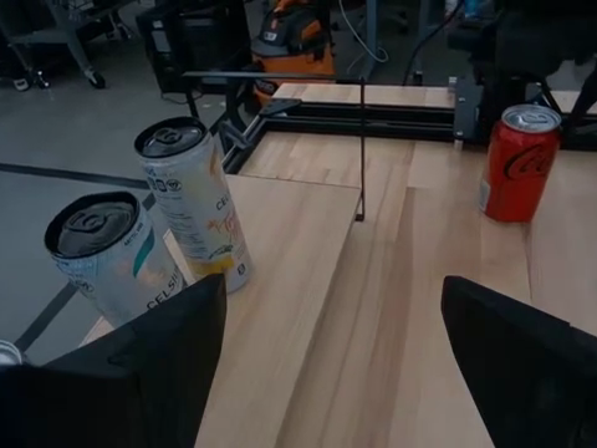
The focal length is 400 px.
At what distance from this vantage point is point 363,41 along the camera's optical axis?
324.8 cm

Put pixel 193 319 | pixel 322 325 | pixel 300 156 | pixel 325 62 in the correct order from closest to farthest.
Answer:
pixel 193 319 → pixel 322 325 → pixel 300 156 → pixel 325 62

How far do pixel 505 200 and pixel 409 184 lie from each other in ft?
0.42

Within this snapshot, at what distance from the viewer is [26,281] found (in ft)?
5.79

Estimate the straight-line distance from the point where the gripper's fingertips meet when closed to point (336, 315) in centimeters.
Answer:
30.1

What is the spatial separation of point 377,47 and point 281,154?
293.9 centimetres

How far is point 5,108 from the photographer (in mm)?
3307

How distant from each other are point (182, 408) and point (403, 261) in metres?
0.39

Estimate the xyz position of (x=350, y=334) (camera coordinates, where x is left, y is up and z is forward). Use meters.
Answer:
(-0.050, -0.105, 0.383)

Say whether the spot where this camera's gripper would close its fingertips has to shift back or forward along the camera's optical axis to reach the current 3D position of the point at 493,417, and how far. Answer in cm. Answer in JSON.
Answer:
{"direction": "back", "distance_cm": 2.5}

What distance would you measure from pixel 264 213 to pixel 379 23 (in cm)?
363.8

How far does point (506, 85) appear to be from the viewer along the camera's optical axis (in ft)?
1.34

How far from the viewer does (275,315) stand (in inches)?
13.96

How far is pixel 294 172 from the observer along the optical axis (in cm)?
59.5

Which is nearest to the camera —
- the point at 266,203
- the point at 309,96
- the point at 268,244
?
the point at 268,244

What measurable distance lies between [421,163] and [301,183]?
192 mm

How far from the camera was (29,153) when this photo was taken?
8.816 ft

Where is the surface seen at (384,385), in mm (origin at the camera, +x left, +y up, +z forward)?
(-74, -139, 342)

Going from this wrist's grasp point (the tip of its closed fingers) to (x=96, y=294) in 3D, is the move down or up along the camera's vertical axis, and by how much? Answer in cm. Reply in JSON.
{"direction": "down", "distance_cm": 2.0}

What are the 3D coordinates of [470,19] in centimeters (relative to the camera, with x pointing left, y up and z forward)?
(-17.0, 20.1, 39.1)

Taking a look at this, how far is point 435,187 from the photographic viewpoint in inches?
20.83

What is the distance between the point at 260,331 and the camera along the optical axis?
34.4cm

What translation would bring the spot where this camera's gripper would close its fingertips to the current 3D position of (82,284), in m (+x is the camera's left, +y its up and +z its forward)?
(0.135, -0.014, 0.120)

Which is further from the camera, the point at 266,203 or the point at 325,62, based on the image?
the point at 325,62

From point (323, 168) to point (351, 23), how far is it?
3.25 metres

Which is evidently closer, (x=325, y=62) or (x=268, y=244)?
(x=268, y=244)
